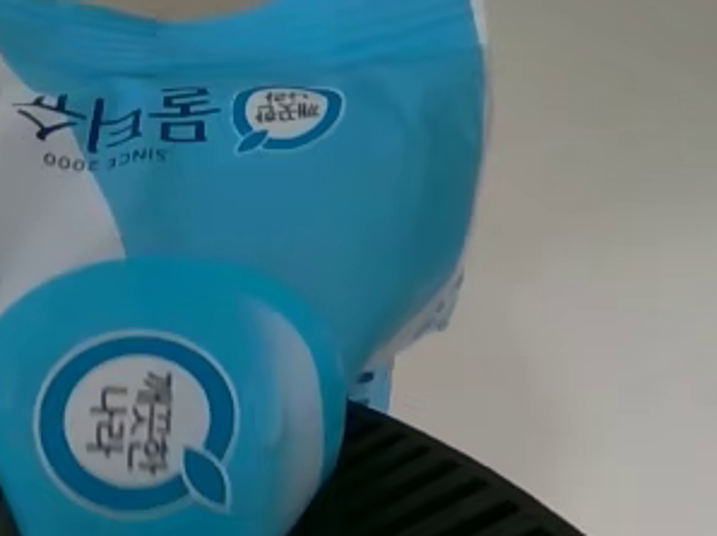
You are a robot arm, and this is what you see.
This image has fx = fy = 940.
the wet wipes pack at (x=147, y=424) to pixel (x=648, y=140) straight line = 136 millimetres
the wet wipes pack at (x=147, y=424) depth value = 86 millimetres
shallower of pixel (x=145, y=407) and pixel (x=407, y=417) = pixel (x=145, y=407)
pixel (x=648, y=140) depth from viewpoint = 193 millimetres
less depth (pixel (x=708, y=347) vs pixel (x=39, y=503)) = pixel (x=39, y=503)
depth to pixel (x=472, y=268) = 185 millimetres
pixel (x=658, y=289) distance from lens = 198 millimetres
